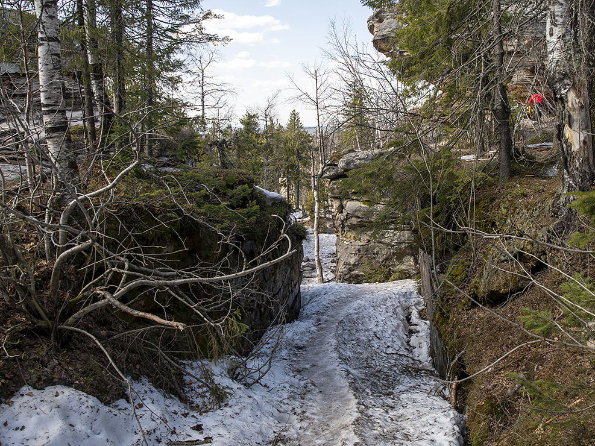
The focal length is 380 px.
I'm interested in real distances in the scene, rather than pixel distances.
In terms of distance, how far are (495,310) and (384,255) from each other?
37.1 feet

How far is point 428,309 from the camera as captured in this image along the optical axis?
7.60 m

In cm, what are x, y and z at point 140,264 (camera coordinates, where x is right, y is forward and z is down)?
(-212, 537, 56)

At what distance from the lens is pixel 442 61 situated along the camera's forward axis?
277 inches

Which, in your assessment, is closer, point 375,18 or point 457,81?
point 457,81

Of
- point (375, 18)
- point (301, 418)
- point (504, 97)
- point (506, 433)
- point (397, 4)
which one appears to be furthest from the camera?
point (375, 18)

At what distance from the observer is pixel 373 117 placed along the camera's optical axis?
813cm

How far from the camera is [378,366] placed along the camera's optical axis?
24.6ft

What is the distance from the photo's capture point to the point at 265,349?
25.4ft

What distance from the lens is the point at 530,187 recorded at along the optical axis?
20.8ft

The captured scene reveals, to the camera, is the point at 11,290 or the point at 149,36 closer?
the point at 11,290

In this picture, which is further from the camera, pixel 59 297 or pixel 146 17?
pixel 146 17

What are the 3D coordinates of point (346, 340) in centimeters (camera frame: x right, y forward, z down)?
(115, 870, 270)

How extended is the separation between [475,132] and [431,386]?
4.63 m

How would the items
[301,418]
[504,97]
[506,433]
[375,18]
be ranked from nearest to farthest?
[506,433] < [301,418] < [504,97] < [375,18]

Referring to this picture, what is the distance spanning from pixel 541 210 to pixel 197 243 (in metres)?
5.52

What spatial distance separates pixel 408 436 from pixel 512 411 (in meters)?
1.28

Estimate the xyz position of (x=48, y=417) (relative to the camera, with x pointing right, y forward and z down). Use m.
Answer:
(-2.06, 3.38, 1.62)

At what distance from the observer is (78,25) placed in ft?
24.5

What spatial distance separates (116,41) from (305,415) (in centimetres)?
779

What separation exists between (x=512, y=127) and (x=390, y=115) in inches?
124

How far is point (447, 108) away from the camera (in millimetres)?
7434

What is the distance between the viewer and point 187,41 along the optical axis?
8864mm
